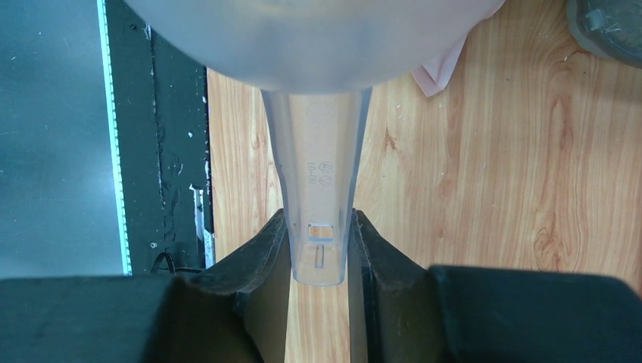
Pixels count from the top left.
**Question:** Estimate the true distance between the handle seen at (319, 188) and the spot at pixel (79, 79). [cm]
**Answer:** Approximately 42.3 cm.

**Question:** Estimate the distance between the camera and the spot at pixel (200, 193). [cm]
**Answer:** Close to 38.8 cm.

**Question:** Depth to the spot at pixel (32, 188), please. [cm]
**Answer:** 43.1 cm.

